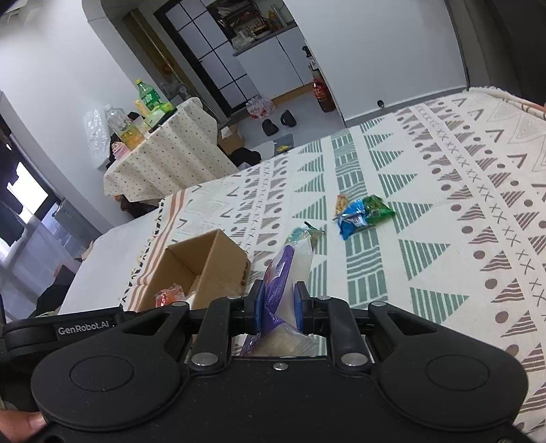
**Question:** I want the one farther from the camera, the cardboard box at (x=218, y=259) or the purple snack pack at (x=282, y=278).
**Answer:** My answer is the cardboard box.

**Question:** Camera-to-blue wrapper at (x=353, y=218) range?
**Answer:** Estimated at 15.1 inches.

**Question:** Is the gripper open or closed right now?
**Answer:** It is closed around a shiny purple and clear package.

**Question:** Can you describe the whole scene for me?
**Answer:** The view is tilted and looks over a surface covered with a geometric-patterned cloth, where a few colourful wrappers and an open cardboard box sit. A black gripper in the foreground holds a purple and clear package. Behind it are a small cloth-covered table with bottles on it, a pair of dark shoes on the floor and a kitchen-like area.

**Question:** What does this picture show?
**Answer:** A black gripper holds a purple and clear package above a bed or table covered with a white, green and grey patterned cloth, with a cardboard box and some colourful wrappers on it.

